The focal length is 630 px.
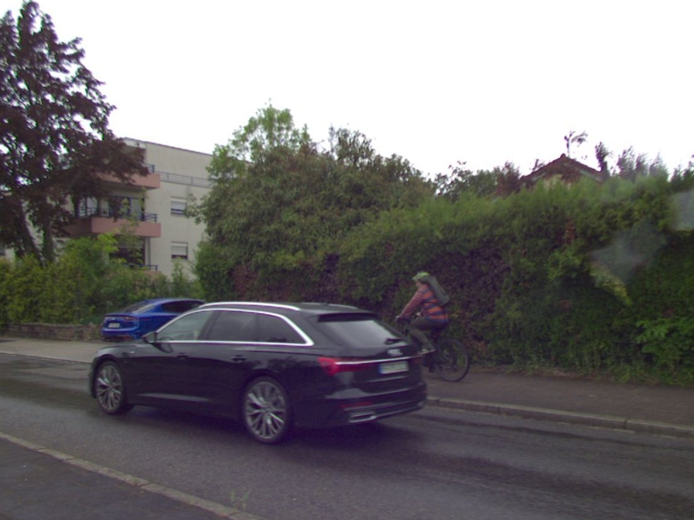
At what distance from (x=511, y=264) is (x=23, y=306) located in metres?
20.5

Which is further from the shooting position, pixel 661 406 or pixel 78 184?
pixel 78 184

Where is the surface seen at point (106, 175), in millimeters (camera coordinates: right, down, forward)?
(-13126, -4465, 34557)

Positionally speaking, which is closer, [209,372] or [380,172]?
[209,372]

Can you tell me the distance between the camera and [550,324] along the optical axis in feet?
34.8

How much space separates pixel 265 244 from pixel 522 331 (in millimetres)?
6344

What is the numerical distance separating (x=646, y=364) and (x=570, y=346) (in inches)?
45.6

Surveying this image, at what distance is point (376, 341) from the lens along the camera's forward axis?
5.69 metres

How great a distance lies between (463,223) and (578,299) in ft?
7.97

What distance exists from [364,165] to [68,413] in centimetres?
1446

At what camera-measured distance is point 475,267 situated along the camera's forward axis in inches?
447

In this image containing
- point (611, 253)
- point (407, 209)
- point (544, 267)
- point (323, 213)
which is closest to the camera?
point (611, 253)

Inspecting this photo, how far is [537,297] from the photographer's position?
10719 mm

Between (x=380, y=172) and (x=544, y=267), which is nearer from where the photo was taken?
(x=544, y=267)

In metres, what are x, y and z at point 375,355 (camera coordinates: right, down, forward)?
(0.25, 0.84, 5.62)

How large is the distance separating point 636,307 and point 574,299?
3.09 feet

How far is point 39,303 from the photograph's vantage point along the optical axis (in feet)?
77.9

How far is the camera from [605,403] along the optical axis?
8030mm

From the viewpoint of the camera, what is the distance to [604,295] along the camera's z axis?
1002 centimetres

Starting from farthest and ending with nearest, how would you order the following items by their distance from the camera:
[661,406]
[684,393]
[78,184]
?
1. [78,184]
2. [684,393]
3. [661,406]

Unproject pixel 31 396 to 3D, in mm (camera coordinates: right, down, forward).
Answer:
(-12168, 5120, 23932)

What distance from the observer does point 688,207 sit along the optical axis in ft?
30.7

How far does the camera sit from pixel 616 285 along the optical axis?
9.45 meters
